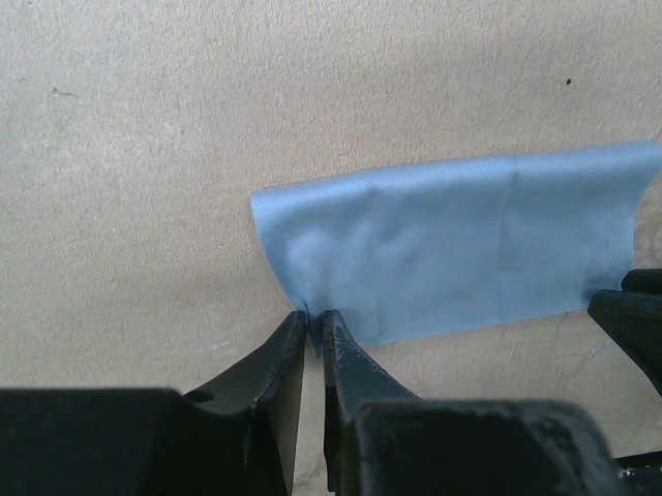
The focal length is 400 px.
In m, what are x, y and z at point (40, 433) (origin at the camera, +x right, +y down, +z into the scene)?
(-0.023, 0.014, 0.030)

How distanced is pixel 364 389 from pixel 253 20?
0.367ft

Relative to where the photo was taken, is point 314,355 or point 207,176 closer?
point 207,176

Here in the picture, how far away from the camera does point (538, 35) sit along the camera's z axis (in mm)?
130

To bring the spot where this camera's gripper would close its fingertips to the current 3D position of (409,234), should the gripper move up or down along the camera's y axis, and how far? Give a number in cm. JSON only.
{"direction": "up", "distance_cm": 3.1}

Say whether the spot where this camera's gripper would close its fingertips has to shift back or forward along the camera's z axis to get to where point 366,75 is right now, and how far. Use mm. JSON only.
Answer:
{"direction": "back", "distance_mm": 19}

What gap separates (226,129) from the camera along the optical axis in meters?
0.131

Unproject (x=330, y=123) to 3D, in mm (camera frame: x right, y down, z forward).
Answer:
(-2, -42, 133)

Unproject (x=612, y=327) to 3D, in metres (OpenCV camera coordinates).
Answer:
(0.098, 0.027, 0.141)

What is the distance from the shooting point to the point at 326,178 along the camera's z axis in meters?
0.138

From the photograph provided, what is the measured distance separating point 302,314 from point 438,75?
9.2 centimetres

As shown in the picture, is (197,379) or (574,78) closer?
(574,78)

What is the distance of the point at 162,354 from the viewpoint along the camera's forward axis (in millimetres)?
152

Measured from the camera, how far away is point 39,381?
0.495 ft

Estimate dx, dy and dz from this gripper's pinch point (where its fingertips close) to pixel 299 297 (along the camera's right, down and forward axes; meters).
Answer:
(-0.005, -0.008, 0.000)

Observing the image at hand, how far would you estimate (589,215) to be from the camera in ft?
0.488

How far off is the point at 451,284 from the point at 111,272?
0.124 metres

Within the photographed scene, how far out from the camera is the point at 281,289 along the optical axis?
0.486ft

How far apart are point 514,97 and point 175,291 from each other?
13.7 cm

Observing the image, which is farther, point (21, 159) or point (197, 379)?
point (197, 379)

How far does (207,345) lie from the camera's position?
152 millimetres

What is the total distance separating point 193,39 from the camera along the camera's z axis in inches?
4.82

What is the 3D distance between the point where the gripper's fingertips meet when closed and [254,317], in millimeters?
22

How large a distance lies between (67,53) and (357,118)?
0.298 ft

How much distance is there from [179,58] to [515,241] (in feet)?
0.428
